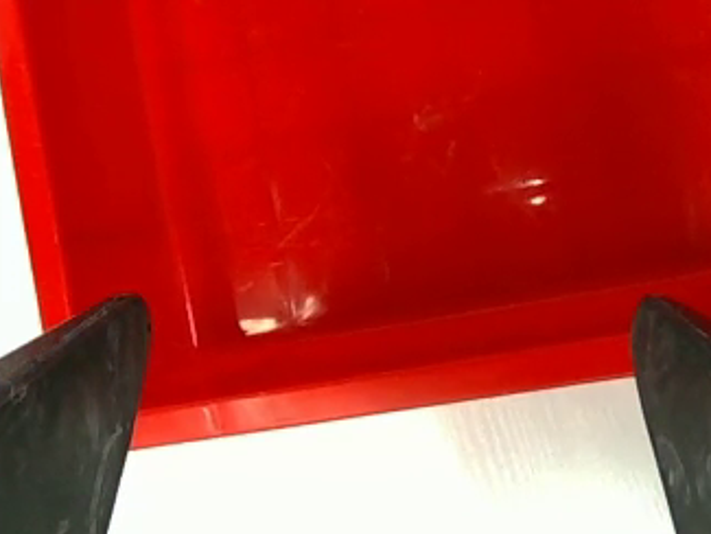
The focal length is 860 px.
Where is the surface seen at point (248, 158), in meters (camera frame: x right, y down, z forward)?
(-0.044, -0.045, 0.357)

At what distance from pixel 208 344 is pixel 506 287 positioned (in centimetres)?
12.7

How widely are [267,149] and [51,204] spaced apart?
0.093m

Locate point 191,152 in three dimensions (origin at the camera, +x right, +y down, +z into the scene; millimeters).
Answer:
(-69, -49, 363)

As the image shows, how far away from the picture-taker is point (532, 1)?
1.066 ft

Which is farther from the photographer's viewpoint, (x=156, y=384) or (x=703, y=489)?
(x=156, y=384)

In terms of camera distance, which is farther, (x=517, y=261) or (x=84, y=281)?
(x=517, y=261)

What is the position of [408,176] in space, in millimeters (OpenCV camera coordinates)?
(21, -37, 342)

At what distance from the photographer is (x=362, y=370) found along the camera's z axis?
0.281 metres

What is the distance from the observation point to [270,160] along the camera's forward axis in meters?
0.355

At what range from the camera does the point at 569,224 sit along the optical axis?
32.9cm

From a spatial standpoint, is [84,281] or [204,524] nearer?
[84,281]

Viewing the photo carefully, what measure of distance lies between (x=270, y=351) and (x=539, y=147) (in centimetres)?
13.2

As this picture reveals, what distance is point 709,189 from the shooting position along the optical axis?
0.315m

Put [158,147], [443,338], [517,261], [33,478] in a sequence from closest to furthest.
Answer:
1. [33,478]
2. [443,338]
3. [517,261]
4. [158,147]

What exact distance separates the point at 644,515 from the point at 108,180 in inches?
9.60

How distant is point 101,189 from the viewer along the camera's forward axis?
32.5 centimetres

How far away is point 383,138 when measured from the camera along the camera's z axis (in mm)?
343

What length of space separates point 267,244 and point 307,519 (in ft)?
0.382

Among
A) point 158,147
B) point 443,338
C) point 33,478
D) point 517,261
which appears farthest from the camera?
point 158,147

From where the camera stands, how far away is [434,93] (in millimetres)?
337

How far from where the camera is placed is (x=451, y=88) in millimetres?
335
